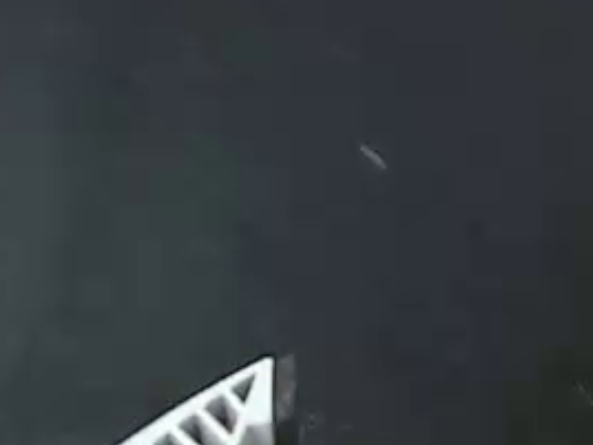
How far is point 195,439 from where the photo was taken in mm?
118

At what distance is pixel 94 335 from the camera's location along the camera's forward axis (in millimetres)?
353

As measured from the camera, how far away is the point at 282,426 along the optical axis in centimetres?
12.0

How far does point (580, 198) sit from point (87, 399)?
195 mm

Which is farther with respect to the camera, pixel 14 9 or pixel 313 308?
pixel 14 9

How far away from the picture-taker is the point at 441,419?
0.34 meters

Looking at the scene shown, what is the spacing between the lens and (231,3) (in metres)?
0.42

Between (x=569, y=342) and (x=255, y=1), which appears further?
(x=255, y=1)

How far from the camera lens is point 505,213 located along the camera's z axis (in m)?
0.38

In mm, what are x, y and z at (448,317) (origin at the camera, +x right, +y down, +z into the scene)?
(54, 34, 355)

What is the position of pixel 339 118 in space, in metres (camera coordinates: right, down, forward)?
(0.017, -0.041, 0.396)

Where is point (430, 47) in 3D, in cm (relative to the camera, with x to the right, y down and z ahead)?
(5.5, -7.2, 41.3)

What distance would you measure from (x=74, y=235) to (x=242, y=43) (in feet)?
0.35

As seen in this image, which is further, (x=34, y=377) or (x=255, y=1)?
(x=255, y=1)

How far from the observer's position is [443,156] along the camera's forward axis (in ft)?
1.27

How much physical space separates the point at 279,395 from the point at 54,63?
313 millimetres

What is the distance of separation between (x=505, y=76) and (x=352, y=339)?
0.13 metres

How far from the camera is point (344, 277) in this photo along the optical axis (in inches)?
14.28

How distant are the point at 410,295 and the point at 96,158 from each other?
13.1cm

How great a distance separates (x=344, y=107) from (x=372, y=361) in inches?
4.23

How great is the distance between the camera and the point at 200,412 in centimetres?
11.8
